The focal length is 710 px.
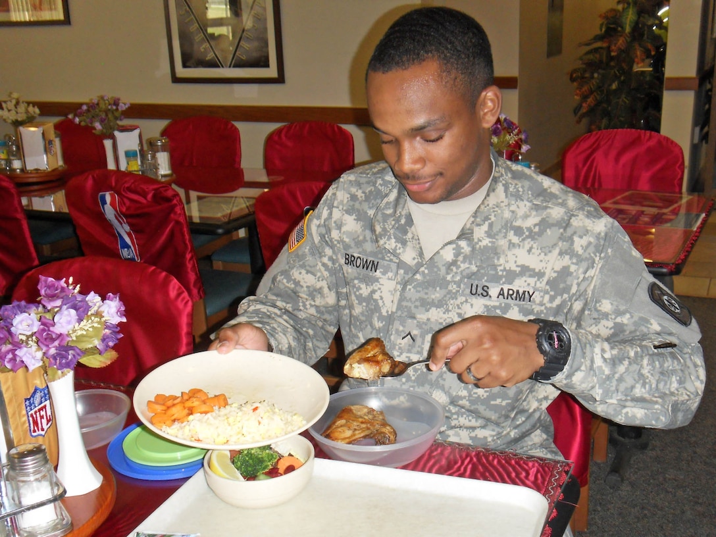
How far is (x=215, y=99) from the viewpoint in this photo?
518 cm

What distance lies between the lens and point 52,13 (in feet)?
18.0

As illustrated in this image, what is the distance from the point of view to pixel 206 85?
203 inches

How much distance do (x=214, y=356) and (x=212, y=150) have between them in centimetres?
296

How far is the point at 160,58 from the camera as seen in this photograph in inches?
206

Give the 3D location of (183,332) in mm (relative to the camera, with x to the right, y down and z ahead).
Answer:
(-386, 142, 1564)

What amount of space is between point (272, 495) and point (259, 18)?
4338 mm

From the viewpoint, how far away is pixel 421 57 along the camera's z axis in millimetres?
1271

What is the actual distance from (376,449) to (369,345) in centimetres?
28

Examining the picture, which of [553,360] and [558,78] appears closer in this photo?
[553,360]

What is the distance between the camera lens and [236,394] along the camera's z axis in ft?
3.94

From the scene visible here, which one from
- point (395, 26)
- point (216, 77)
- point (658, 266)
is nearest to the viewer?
point (395, 26)

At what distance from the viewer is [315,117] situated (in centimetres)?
488

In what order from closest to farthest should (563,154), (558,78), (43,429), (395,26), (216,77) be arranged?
(43,429) < (395,26) < (563,154) < (216,77) < (558,78)

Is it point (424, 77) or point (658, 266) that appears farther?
point (658, 266)

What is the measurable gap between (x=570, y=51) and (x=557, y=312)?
650cm

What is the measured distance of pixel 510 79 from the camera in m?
5.01

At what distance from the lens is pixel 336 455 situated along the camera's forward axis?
1.14m

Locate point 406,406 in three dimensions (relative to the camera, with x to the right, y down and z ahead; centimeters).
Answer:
(9, 25, 129)

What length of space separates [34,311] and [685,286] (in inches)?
153

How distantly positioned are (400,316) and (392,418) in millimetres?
272

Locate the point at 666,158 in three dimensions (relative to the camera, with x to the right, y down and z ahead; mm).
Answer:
(1283, -459, 2951)

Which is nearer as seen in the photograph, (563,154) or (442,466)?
(442,466)
